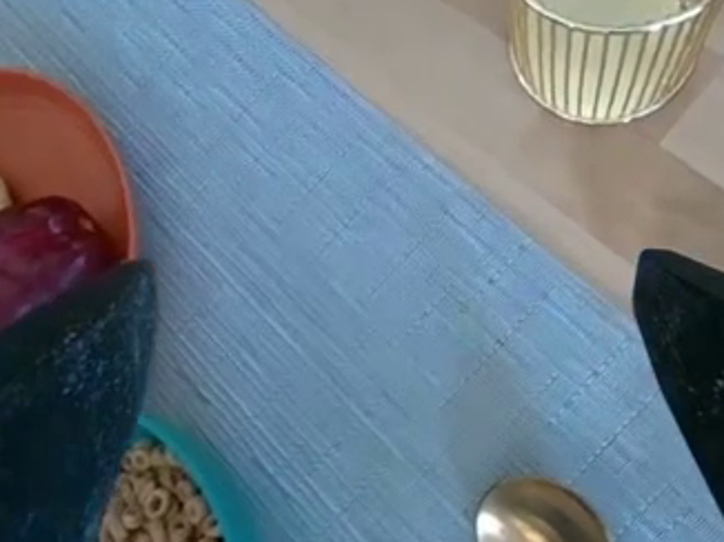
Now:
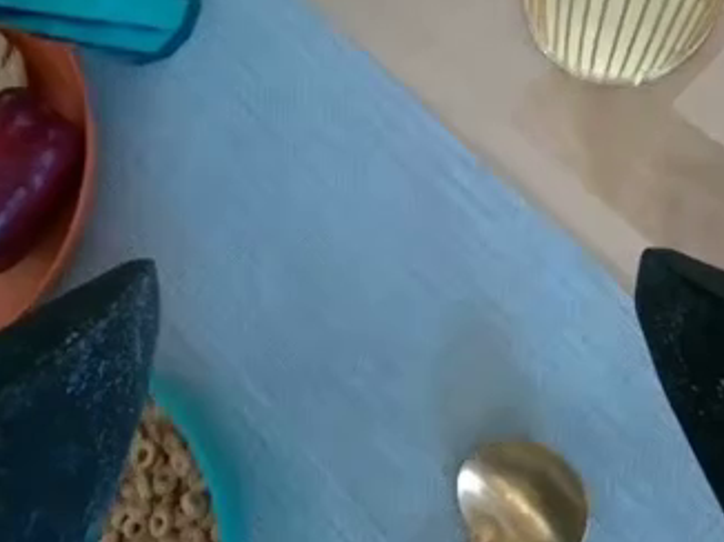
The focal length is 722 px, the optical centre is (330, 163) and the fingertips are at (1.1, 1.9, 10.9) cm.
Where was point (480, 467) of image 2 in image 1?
[498, 509]
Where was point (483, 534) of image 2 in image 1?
out of view
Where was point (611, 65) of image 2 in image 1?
[599, 105]
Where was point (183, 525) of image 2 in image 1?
out of view
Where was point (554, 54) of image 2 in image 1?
[542, 97]
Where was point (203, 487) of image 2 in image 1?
[217, 533]
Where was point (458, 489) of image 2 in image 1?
[478, 533]
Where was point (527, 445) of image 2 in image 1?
[544, 484]
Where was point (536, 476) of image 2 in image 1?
[555, 516]
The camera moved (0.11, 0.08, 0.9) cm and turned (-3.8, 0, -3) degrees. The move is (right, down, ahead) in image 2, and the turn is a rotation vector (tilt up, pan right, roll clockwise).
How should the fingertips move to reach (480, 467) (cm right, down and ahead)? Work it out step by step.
Match in image 1: (498, 509)
Lens distortion: small
Without the rotation = (498, 509) rotated by (3.8, 0, 3) degrees = (477, 460)
Disparity in y = 460 - 467 = -7 px, too small to triangulate
Estimated depth ≈ 27.3 cm
Right of the camera = (x - centre x) * depth / focal length = (480 - 330) * 27.3 / 722 = 5.7 cm
Down from the camera = (y - centre y) * depth / focal length = (467 - 163) * 27.3 / 722 = 11.5 cm
From the fingertips = (right, down, depth) - fingertips = (5.7, 11.5, 27.3) - (1.1, 1.9, 10.9) = (4.6, 9.6, 16.4) cm
Between the fingers? no
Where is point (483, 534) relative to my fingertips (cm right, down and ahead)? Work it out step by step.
Match in image 1: out of view, so can't triangulate
Estimated depth ≈ 26.8 cm
Right of the camera = (x - centre x) * depth / focal length = (483 - 330) * 26.8 / 722 = 5.7 cm
Down from the camera = (y - centre y) * depth / focal length = (534 - 163) * 26.8 / 722 = 13.8 cm
From the fingertips = (right, down, depth) - fingertips = (5.7, 13.8, 26.8) - (1.1, 1.9, 10.9) = (4.6, 11.9, 15.9) cm
Between the fingers? no
